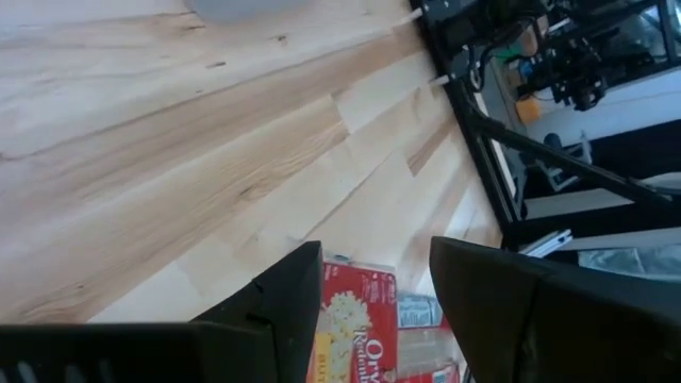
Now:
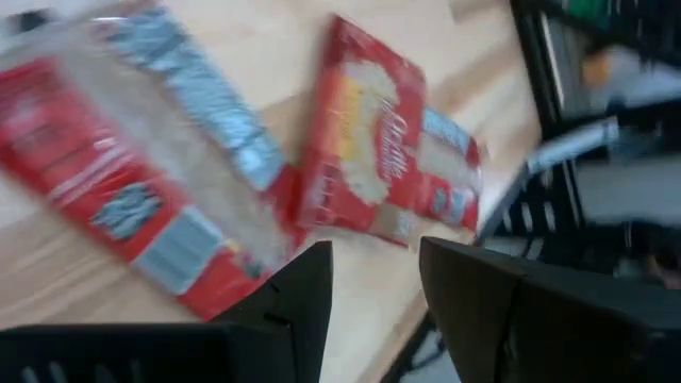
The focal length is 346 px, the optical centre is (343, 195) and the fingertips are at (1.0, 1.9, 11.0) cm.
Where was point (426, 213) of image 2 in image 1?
out of view
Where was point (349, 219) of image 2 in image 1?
out of view
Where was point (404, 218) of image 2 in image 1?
out of view
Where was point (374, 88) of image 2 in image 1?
[344, 327]
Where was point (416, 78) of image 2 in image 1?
[386, 284]
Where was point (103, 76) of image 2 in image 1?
out of view
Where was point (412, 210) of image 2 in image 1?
out of view
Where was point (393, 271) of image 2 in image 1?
out of view
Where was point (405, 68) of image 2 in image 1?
[375, 280]
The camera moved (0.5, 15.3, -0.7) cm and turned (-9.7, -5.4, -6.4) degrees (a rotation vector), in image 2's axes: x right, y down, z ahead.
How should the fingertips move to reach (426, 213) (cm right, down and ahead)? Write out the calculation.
Match in image 1: out of view, so can't triangulate
Depth by eye ≈ 33.5 cm
Right of the camera = (x - centre x) × depth / focal length = (426 - 343) × 33.5 / 346 = 8.0 cm
Down from the camera = (y - centre y) × depth / focal length = (213 - 195) × 33.5 / 346 = 1.7 cm
From the fingertips = (right, down, depth) - fingertips = (8.0, 1.7, 33.5) - (1.0, 1.9, 11.0) = (7.0, -0.2, 22.5) cm
Between the fingers? no
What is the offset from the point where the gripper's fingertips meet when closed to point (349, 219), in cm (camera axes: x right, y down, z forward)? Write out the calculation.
Match in image 1: out of view, so can't triangulate
Depth by eye ≈ 24.7 cm
Right of the camera = (x - centre x) × depth / focal length = (349 - 343) × 24.7 / 346 = 0.4 cm
Down from the camera = (y - centre y) × depth / focal length = (219 - 195) × 24.7 / 346 = 1.7 cm
From the fingertips = (right, down, depth) - fingertips = (0.4, 1.7, 24.7) - (1.0, 1.9, 11.0) = (-0.6, -0.2, 13.7) cm
Between the fingers? no
